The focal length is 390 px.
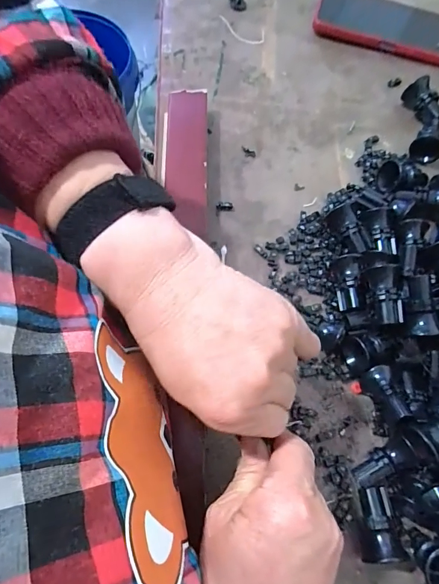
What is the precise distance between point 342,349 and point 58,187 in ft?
0.801

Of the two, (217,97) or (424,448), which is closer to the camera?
(424,448)

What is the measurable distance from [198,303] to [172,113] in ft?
0.930

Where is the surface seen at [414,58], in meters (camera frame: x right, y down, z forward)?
(0.227, -0.272, 0.483)

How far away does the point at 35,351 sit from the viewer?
0.511ft

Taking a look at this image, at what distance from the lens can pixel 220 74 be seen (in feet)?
1.479

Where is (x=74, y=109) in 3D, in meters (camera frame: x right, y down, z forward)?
(-0.073, -0.092, 0.202)

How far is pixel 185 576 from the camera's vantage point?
0.580 ft

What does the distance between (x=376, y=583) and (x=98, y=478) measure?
0.764 feet

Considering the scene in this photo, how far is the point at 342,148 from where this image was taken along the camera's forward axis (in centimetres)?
42.6

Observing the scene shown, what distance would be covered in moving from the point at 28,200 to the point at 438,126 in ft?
1.365

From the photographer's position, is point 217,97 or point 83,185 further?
point 217,97

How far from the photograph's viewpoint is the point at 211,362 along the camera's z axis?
18.9 centimetres

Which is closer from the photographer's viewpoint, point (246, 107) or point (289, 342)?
point (289, 342)

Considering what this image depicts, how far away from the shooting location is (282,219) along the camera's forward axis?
1.250 feet

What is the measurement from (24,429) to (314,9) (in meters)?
0.563

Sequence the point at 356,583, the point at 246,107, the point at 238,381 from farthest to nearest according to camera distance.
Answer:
the point at 246,107 > the point at 356,583 > the point at 238,381

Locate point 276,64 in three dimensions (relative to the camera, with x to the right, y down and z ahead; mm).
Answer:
(64, -259, 466)

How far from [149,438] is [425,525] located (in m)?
0.218

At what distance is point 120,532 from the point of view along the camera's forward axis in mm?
148

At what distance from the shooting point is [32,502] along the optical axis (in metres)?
0.130

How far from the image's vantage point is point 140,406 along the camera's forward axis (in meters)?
0.200

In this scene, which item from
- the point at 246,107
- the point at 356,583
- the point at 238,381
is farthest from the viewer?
the point at 246,107
